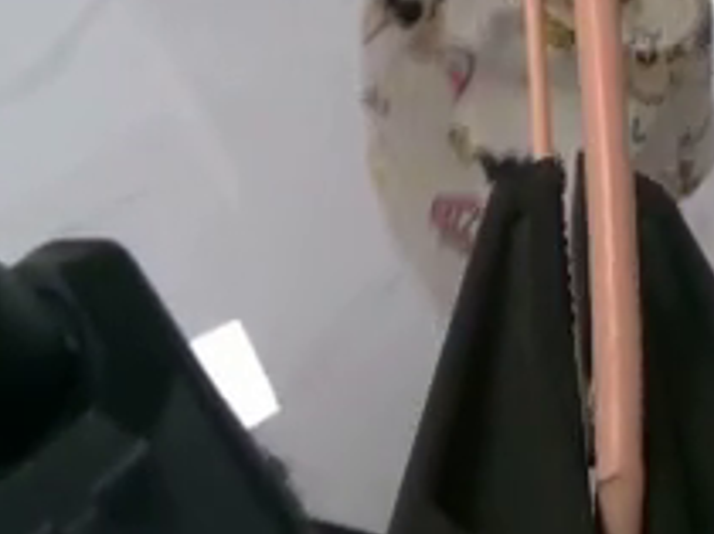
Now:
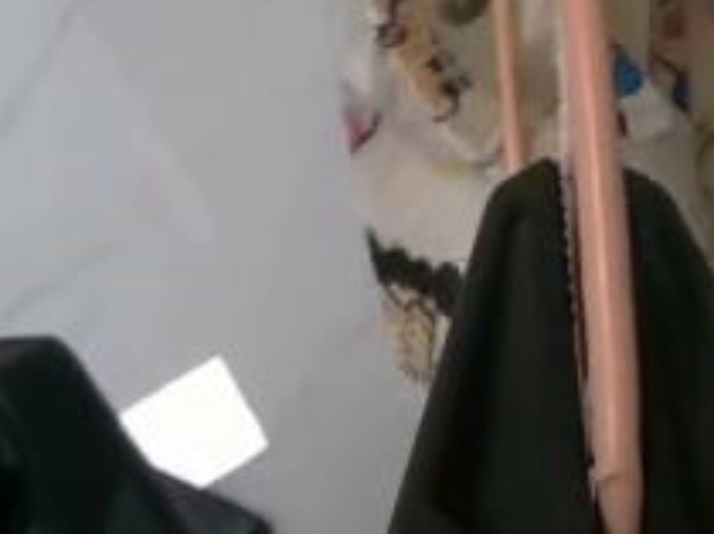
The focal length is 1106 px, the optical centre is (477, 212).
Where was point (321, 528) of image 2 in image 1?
[331, 483]
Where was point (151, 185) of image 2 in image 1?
[190, 135]
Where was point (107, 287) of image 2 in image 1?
[141, 230]
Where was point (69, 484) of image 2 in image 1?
[124, 372]
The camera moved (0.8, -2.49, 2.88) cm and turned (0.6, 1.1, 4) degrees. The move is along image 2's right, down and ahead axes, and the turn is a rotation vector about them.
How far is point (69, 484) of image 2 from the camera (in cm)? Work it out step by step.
Same point in image 1: (124, 372)
Lens distortion: small
Without the rotation = (124, 372) rotated by (-0.6, -1.1, -4) degrees = (112, 410)
Shift in y = 410 − 484 = -74 px
Pixels from centre = 410 − 212 = 198 px
Depth = (focal length × move down − pixels from centre × move ahead) / shift = (1106 × (-2.49) − 198 × 2.88) / (-74) = (-2753.94 − 570.24) / (-74) = -3324.18 / (-74) = 44.9 cm
